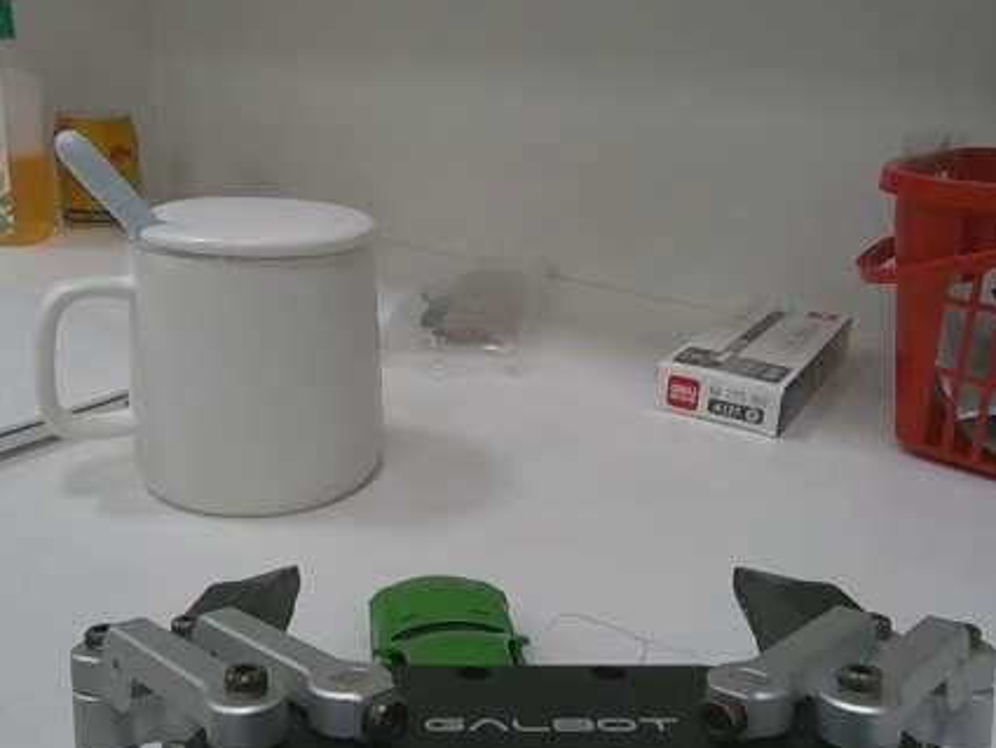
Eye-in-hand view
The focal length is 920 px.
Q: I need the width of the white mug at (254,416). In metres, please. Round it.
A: 0.11 m
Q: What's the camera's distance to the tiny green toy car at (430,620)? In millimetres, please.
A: 221 mm
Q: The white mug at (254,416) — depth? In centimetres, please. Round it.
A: 30 cm
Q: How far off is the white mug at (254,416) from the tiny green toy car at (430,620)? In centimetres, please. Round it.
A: 11 cm
